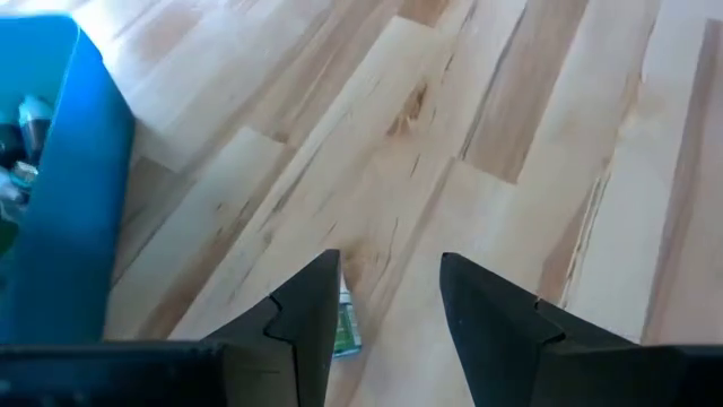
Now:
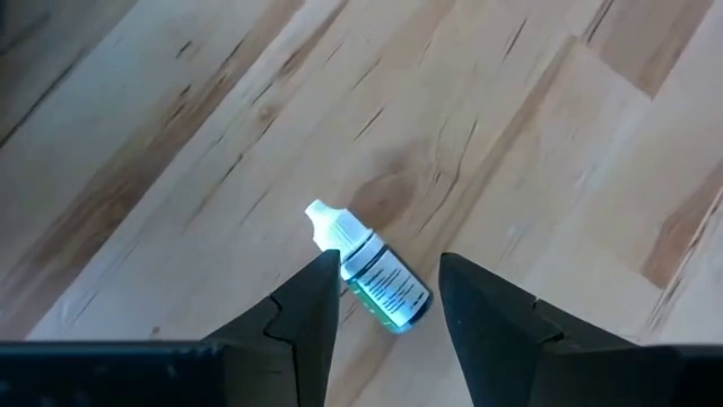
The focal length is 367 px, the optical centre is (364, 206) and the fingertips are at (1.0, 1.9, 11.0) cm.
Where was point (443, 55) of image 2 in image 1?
[371, 184]
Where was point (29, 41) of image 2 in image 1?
[136, 219]
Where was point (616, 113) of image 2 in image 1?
[491, 198]
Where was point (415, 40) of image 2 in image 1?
[352, 178]
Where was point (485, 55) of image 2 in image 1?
[397, 179]
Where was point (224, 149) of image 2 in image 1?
[244, 260]
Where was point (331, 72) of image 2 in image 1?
[304, 206]
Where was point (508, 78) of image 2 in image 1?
[414, 190]
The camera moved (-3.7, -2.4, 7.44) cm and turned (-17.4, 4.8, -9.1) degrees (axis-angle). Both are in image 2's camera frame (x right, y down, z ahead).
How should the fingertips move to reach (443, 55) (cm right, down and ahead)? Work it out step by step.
In image 1: (371, 184)
Lens distortion: small
Without the rotation = (371, 184) rotated by (17.4, -4.8, 9.1) degrees = (352, 66)
Shift in x = 352 − 443 = -91 px
Pixels from centre = 352 − 364 = -12 px
Depth = (focal length × move right − pixels from centre × move ahead) ÷ shift = (367 × (-3.7) − (-12) × 7.44) ÷ (-91) = (-1357.9 − (-89.28)) ÷ (-91) = -1268.62 ÷ (-91) = 13.9 cm
Right of the camera = (x − centre x) × depth ÷ focal length = (443 − 364) × 13.9 ÷ 367 = 3.0 cm
Down from the camera = (y − centre y) × depth ÷ focal length = (55 − 206) × 13.9 ÷ 367 = -5.7 cm
Offset = (right, down, depth) − fingertips = (3.0, -5.7, 13.9) − (1.0, 1.9, 11.0) = (2.0, -7.6, 2.9) cm
Between the fingers? no
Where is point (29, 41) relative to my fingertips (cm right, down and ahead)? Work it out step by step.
In image 1: (136, 219)
Lens distortion: small
Without the rotation = (136, 219) rotated by (17.4, -4.8, 9.1) degrees = (87, 59)
Shift in x = 87 − 29 = 58 px
Pixels from centre = 87 − 364 = -277 px
Depth = (focal length × move right − pixels from centre × move ahead) ÷ shift = (367 × (-3.7) − (-277) × 7.44) ÷ 58 = (-1357.9 − (-2060.88)) ÷ 58 = 702.98 ÷ 58 = 12.1 cm
Right of the camera = (x − centre x) × depth ÷ focal length = (29 − 364) × 12.1 ÷ 367 = -11.0 cm
Down from the camera = (y − centre y) × depth ÷ focal length = (41 − 206) × 12.1 ÷ 367 = -5.4 cm
Offset = (right, down, depth) − fingertips = (-11.0, -5.4, 12.1) − (1.0, 1.9, 11.0) = (-12.0, -7.3, 1.1) cm
Between the fingers? no
